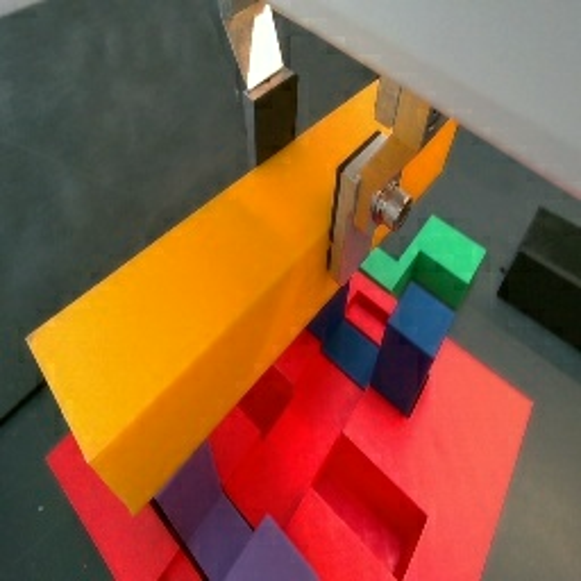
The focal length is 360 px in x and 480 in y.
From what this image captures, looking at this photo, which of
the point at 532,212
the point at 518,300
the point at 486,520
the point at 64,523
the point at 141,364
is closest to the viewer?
the point at 141,364

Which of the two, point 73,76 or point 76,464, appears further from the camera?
point 73,76

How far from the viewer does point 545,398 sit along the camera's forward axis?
305 mm

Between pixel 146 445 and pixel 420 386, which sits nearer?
pixel 146 445

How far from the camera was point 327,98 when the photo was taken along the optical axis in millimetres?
505

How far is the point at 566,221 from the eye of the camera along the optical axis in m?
0.362

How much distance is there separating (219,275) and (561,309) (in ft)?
1.130

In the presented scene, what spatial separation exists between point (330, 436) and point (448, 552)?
83 millimetres

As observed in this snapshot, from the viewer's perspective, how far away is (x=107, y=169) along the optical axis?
13.28 inches

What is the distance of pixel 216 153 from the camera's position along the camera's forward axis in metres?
0.403

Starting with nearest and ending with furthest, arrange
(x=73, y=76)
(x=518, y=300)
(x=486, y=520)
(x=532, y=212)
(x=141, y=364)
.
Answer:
(x=141, y=364), (x=486, y=520), (x=73, y=76), (x=518, y=300), (x=532, y=212)

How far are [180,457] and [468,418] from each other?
7.92 inches

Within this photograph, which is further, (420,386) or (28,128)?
(28,128)

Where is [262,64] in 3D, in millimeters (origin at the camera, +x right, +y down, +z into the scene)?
(-8, -61, 125)

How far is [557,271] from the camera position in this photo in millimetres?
310

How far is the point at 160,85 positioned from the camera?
0.367 meters

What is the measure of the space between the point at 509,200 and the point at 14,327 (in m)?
0.531

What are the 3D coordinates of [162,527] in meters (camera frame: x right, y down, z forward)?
(-0.070, 0.101, 0.203)

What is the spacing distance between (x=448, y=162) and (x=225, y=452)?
1.348ft

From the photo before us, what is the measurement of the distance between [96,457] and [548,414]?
346mm

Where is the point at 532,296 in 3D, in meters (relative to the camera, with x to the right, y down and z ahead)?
(0.236, 0.002, 0.335)

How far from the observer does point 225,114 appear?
410 mm

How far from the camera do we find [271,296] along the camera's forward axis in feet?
0.373
